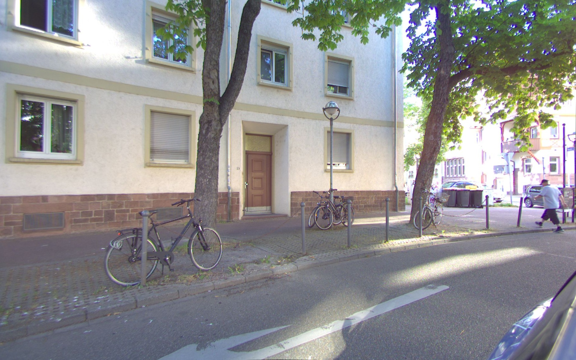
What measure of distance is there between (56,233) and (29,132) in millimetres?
5855

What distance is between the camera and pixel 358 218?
1104cm

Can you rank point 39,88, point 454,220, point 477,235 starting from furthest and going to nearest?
point 454,220, point 477,235, point 39,88

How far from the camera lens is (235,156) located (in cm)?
1040

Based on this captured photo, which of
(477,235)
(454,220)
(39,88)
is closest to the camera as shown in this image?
(39,88)

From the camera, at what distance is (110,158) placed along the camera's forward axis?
828 centimetres

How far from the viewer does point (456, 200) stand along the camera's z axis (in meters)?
17.3

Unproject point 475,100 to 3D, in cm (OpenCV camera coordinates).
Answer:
(781, -301, 1218)

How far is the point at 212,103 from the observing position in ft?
19.6

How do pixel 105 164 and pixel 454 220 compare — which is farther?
pixel 454 220

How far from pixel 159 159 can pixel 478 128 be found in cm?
4328

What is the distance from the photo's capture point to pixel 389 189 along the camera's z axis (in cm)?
1335

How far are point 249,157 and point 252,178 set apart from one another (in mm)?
799

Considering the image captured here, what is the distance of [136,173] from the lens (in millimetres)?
8644

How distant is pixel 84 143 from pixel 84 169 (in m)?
0.65

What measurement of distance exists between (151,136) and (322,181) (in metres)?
6.55

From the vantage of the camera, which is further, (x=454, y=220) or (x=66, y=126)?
(x=454, y=220)

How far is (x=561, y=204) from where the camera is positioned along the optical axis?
921 cm

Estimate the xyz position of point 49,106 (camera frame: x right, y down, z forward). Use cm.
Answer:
(-602, -174, 765)

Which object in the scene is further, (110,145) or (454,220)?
(454,220)

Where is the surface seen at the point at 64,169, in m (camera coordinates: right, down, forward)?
(-5.64, -0.17, 7.66)

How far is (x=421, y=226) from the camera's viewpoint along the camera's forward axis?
7.91 m

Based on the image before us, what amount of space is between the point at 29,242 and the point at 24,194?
1.33m
